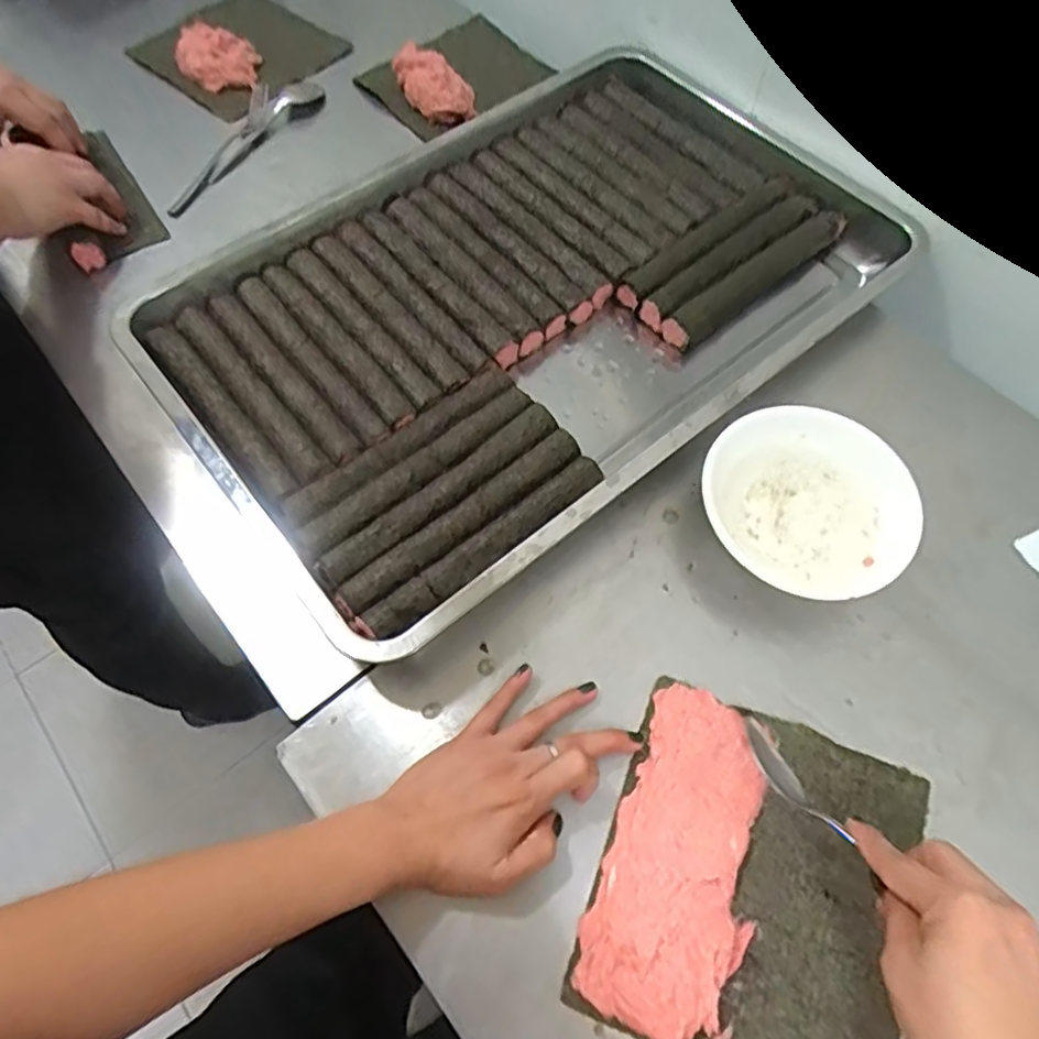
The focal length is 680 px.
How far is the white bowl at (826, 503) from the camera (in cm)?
49.5
